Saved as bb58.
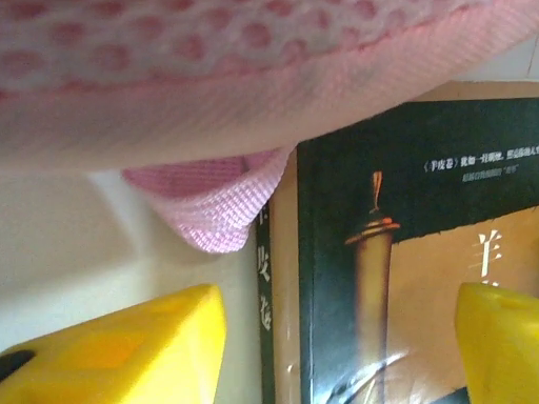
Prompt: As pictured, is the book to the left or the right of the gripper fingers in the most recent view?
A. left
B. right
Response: B.

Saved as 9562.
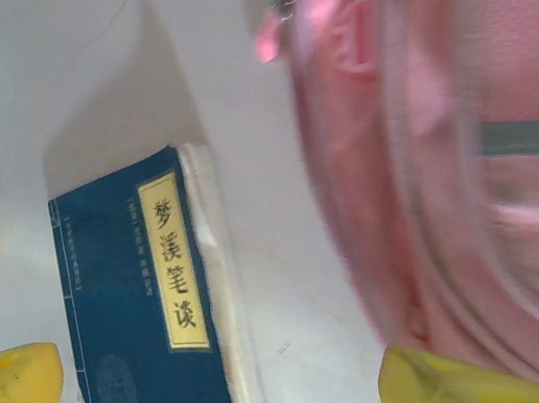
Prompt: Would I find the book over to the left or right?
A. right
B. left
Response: B.

